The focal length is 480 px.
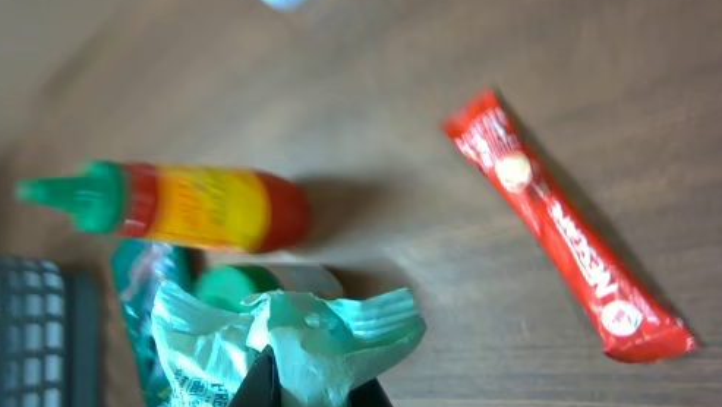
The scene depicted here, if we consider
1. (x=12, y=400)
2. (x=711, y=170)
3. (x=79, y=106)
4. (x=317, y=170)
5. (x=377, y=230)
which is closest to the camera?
(x=711, y=170)

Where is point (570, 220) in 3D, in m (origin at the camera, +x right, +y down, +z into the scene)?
(0.098, 0.008, 0.236)

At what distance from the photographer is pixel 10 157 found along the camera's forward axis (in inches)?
31.41

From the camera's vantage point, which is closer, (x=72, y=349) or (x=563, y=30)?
(x=563, y=30)

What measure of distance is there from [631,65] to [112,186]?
266mm

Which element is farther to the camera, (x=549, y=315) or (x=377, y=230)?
(x=377, y=230)

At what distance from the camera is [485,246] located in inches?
10.75

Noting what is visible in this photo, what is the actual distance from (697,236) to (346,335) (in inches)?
7.77

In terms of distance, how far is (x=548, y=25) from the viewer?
10.40 inches

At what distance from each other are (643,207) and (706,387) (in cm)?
7.9

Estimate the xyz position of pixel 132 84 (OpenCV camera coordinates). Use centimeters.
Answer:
(-27.2, -14.2, 54.0)

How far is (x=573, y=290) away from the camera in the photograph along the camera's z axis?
23.7 centimetres

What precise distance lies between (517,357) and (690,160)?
4.84 inches

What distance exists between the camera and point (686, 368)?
0.710ft

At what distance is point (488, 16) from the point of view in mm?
285

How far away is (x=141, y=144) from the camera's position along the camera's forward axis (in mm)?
515

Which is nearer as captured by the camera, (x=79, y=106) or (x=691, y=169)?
(x=691, y=169)

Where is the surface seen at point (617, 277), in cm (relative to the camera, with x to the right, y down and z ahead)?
(11.3, 3.3, 22.3)

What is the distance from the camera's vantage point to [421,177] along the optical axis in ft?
0.988

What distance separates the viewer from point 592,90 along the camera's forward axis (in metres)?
0.249

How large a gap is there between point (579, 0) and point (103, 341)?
559 millimetres

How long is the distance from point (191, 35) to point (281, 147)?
0.193 meters

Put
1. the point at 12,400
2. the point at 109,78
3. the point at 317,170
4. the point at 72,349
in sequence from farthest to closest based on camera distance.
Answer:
the point at 109,78
the point at 72,349
the point at 12,400
the point at 317,170
